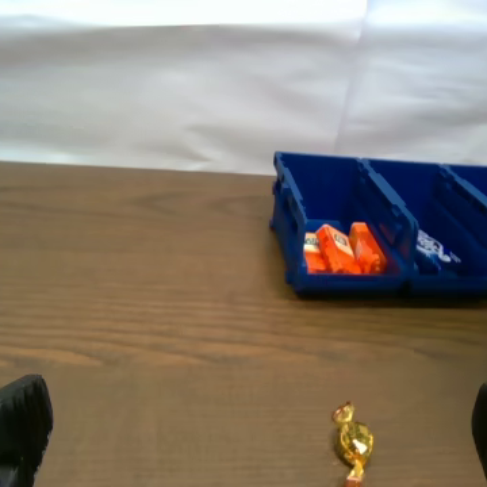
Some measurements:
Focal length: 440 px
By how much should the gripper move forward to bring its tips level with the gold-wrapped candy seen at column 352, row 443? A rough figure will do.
Close to 11 cm.
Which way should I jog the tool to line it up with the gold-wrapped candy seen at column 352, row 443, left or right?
Easy: right.
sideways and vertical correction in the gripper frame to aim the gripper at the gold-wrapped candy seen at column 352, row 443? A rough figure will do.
Move the gripper 6 cm right and 15 cm down.
